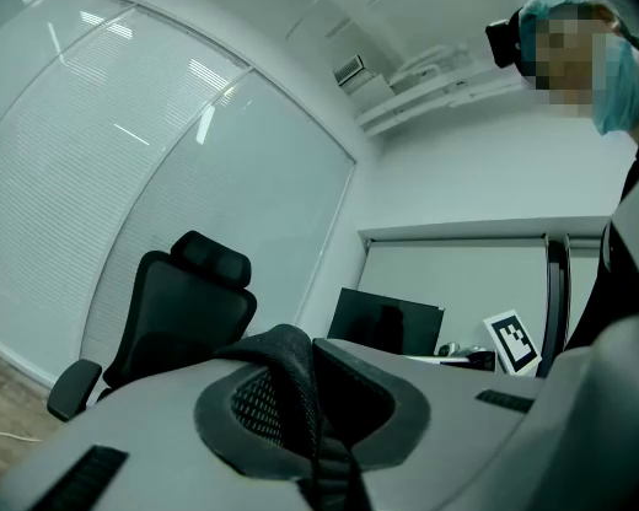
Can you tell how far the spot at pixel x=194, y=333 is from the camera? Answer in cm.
63.7

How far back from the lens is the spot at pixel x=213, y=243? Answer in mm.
780

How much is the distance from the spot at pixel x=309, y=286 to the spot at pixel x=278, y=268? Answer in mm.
289

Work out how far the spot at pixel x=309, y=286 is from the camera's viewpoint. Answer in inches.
52.7

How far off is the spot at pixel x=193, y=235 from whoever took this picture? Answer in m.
0.686

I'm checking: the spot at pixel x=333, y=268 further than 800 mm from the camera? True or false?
True

